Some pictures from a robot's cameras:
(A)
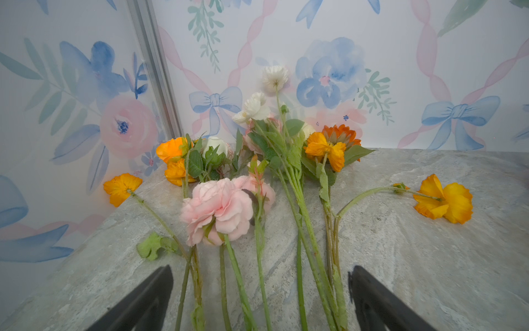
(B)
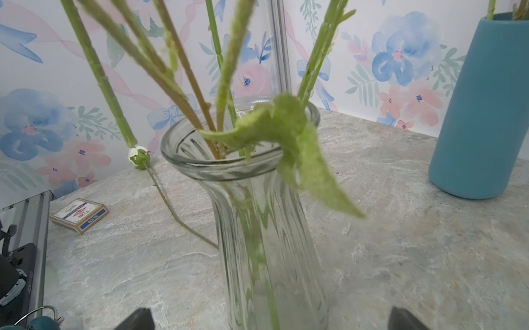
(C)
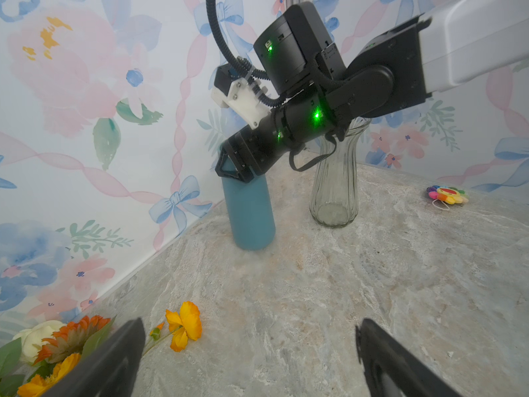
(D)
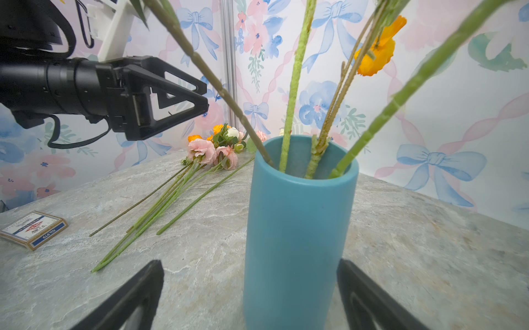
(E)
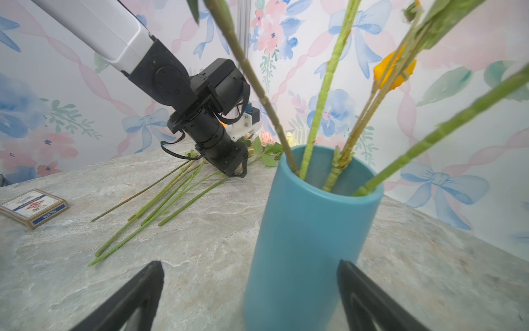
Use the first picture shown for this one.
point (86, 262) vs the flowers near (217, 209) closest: The flowers near (217, 209).
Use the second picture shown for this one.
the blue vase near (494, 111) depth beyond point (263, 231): 13.6 centimeters.
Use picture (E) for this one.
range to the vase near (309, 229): 12.0 centimeters.
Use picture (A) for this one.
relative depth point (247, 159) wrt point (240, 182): 13.7 centimeters.
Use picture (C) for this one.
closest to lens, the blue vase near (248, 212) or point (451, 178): The blue vase near (248, 212).
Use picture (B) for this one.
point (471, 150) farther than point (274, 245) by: 16.0 centimeters.
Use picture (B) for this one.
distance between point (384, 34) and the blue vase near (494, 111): 34.4 centimeters.
